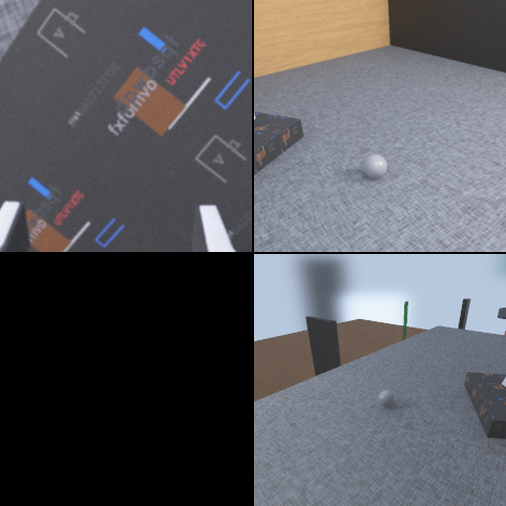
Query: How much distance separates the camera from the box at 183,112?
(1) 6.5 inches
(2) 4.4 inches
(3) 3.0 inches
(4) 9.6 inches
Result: (1)
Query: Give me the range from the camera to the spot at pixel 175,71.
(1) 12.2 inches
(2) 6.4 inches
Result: (2)
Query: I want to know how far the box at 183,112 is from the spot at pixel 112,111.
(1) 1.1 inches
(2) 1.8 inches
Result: (1)
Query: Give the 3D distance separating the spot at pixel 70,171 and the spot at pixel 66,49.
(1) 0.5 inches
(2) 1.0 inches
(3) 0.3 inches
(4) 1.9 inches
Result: (4)
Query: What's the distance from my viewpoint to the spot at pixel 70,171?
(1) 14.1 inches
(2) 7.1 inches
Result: (2)
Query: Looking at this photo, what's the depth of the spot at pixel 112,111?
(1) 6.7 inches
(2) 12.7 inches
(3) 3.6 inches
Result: (1)
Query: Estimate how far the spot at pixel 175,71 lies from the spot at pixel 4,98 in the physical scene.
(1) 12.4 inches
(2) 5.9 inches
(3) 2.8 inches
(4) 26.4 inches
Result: (3)
